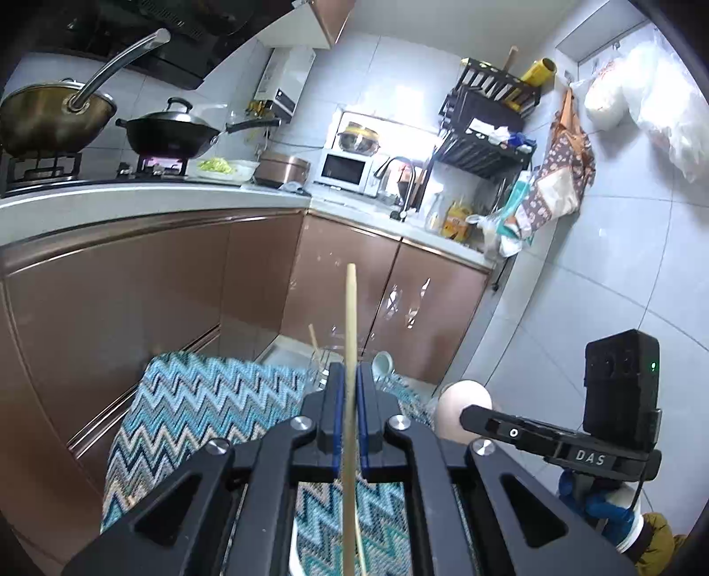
Operator: what depth is the spoon at x=382, y=363 at
Robot: It's about 18 in away.
Operator: distance camera the wok at x=172, y=130
Robot: 19 in, roughly.
Operator: Is the zigzag cloth at x=199, y=412 out past 9 in from the camera? (Y/N)
Robot: Y
Operator: Which has the larger depth value, the spot at pixel x=304, y=148 or the wooden chopstick at x=351, y=328?
Robot: It's the spot at pixel x=304, y=148.
